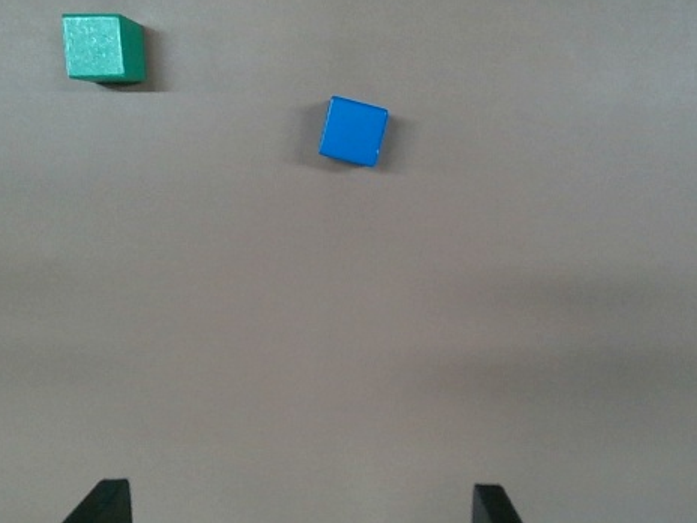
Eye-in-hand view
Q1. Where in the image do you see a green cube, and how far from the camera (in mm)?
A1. x=104, y=48, 481 millimetres

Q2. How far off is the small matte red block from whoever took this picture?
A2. can't see any small matte red block

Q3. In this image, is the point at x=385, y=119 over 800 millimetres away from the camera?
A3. nope

